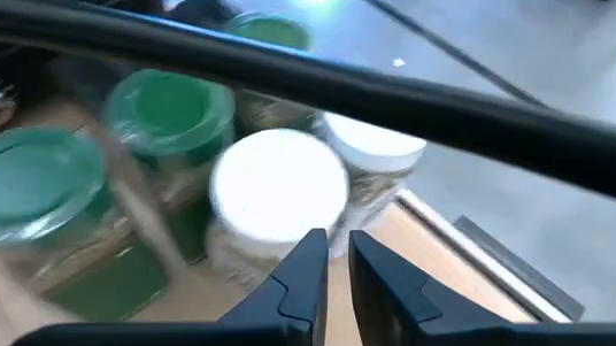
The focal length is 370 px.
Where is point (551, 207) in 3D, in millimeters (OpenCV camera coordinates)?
(885, 126, 1355)

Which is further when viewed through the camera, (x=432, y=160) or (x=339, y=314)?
(x=432, y=160)

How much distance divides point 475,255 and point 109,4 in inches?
12.87

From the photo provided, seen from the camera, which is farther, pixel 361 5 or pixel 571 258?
pixel 361 5

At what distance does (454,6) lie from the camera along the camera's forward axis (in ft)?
6.791

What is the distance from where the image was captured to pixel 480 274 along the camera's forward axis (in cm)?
24.2

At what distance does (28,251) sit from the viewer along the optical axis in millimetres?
109

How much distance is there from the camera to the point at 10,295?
0.230m

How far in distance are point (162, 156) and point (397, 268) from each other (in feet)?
0.291

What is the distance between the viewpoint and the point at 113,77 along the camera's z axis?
174 mm

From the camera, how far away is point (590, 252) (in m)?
1.271

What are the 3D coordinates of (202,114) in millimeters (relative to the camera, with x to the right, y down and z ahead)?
(-39, -22, 138)

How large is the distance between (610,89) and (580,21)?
21.51 inches

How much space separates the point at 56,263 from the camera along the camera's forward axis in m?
0.123

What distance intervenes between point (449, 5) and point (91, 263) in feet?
7.611

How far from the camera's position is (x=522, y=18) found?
208.6 centimetres

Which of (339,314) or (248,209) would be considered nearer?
(248,209)

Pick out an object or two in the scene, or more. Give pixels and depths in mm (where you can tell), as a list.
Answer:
- white-lidded jar [277,191]: 125 mm
- shelf rod [447,110]
